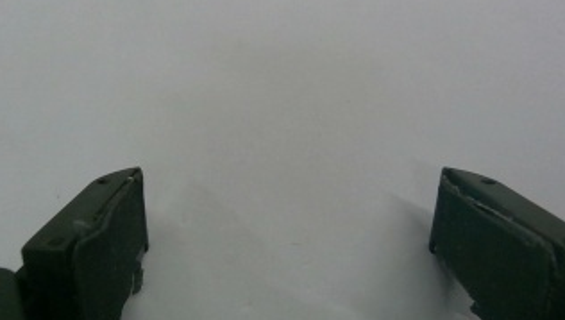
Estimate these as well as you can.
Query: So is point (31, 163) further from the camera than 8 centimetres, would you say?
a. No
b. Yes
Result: b
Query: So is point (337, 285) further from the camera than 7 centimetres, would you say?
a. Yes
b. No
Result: a
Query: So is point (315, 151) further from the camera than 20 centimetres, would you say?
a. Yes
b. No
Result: b
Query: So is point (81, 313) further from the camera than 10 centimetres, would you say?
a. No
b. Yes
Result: a
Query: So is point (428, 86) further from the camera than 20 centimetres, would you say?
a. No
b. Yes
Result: a
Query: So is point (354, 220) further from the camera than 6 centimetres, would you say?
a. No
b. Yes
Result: b
